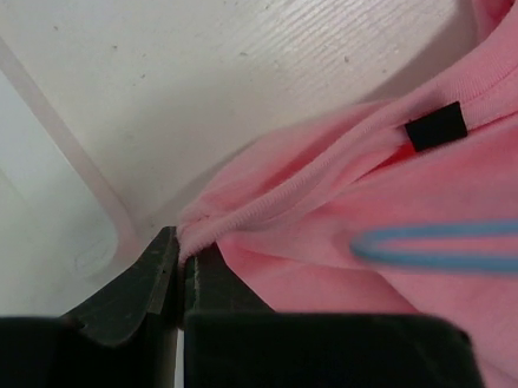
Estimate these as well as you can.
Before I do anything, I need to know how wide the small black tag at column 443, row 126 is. approx. 0.5 in
